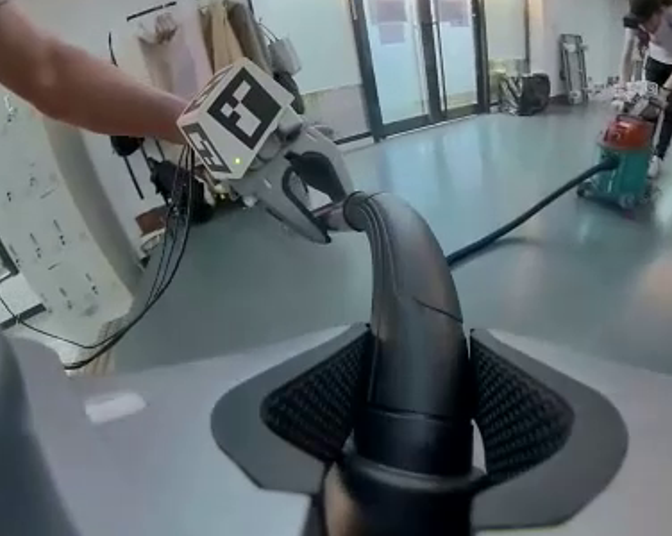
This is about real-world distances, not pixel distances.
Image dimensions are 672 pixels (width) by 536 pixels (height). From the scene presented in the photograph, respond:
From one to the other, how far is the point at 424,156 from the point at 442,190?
0.66 metres

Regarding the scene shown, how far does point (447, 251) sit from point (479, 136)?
5.547 ft

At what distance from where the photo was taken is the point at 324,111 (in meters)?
2.31

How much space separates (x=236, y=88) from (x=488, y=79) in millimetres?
3471

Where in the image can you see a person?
(660,38)

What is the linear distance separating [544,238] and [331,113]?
2.18 metres

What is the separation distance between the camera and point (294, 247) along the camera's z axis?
4.716 ft

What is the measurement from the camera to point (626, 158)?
66.5cm

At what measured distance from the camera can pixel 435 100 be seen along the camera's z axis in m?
2.42

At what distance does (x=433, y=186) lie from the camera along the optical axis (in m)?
1.53

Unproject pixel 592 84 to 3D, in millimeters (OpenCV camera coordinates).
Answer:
(3821, -2699, 2269)

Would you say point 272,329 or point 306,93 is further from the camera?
point 306,93

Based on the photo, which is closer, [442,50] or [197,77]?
[197,77]

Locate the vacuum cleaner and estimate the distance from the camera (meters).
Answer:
[628,167], 0.682 meters

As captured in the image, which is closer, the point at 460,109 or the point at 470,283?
the point at 470,283

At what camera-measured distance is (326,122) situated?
2.38 metres

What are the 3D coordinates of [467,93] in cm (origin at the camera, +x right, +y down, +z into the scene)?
(144.4, -201.1, 245.1)

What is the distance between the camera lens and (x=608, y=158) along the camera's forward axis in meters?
0.73

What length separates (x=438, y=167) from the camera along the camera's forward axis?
5.664 feet
